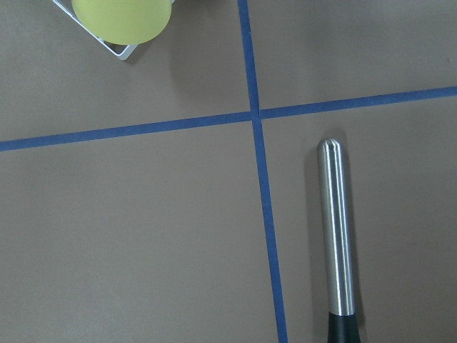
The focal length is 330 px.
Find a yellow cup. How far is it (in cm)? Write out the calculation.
Pixel: (121, 21)
Edges: (81, 22), (167, 22)
Size in the image = 167 - 81 = 86 px
Real size: about 6.3 cm
Depth = focal length * real size / size in the image = 330 * 6.3 / 86 = 24.2 cm
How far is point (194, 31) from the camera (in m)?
0.34
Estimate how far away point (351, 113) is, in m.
0.34
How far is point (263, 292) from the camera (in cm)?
34.8
